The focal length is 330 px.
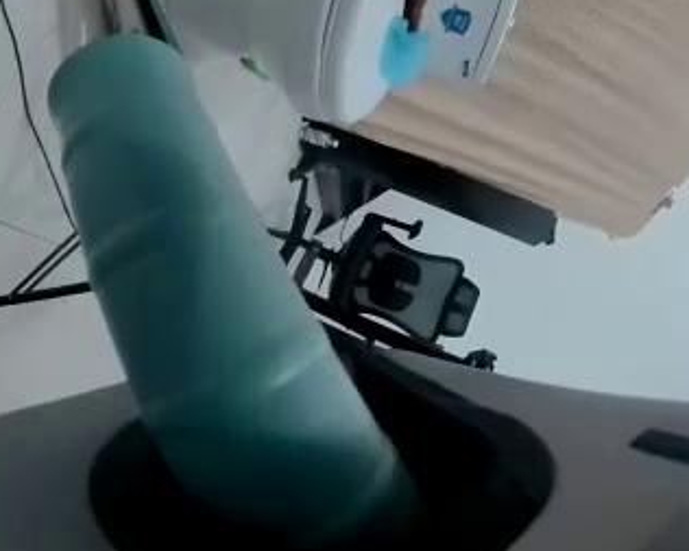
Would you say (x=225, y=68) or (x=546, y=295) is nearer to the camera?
(x=225, y=68)

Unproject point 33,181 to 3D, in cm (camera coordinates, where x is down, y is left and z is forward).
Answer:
(-12.1, 51.7, 40.2)

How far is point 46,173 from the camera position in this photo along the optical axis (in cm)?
41.8

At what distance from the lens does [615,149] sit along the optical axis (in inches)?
49.36

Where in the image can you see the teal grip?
(197,279)

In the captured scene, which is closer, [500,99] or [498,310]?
[500,99]

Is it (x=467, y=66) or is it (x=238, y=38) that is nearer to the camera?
(x=238, y=38)

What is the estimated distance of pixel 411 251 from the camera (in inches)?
78.60

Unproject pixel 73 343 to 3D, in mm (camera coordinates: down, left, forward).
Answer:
(201, 637, 672)

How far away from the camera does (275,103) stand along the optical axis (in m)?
1.147

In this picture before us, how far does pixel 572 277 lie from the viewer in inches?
100.95

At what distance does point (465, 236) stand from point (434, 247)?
0.269 m

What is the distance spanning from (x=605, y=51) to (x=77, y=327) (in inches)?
77.88

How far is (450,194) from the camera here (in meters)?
1.649

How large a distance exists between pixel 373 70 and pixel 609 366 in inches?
130.12

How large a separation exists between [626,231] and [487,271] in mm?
1096

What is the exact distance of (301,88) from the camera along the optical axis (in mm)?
434

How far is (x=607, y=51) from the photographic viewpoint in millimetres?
922
